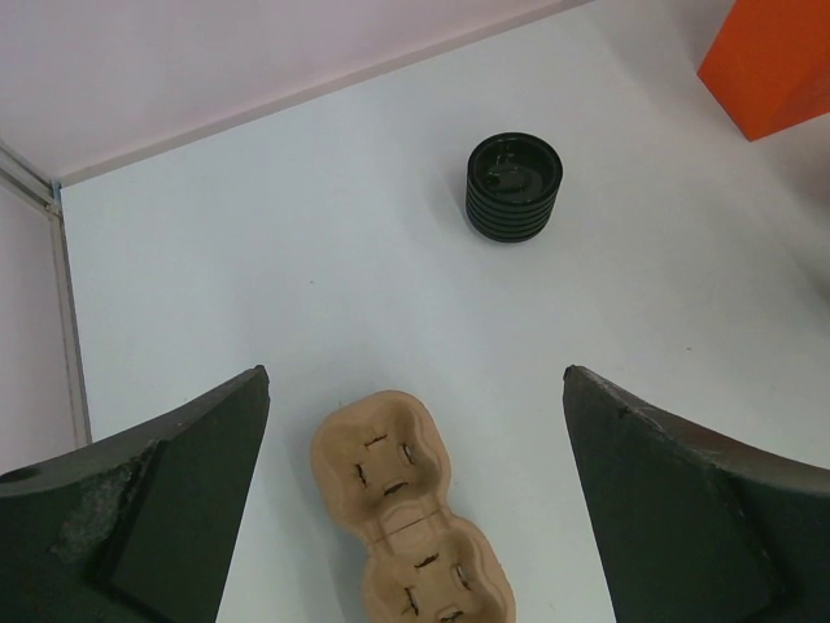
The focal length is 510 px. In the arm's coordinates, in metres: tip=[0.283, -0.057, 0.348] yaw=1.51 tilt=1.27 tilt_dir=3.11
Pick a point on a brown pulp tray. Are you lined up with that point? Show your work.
Brown pulp tray: at (379, 453)
Spot straight below the gripper: (449, 468)
Error right in the picture ≈ -0.062 m
Error up in the picture ≈ 0.016 m
Picture right, in the arm's axes = (cos(yaw), sin(yaw)) = (cos(1.51), sin(1.51)) = (0.061, 0.998)
Picture up, in the arm's axes = (-sin(yaw), cos(yaw)) = (-0.998, 0.061)
Move = error right * picture right + error up * picture up = -0.062 * (0.061, 0.998) + 0.016 * (-0.998, 0.061) = (-0.020, -0.061) m
Goal = tip + move = (0.283, -0.057) + (-0.020, -0.061) = (0.263, -0.118) m
Length of the move = sqrt((-0.020)^2 + (-0.061)^2) = 0.064 m
Lined up (within 0.02 m)? 0.064 >= 0.02, so no
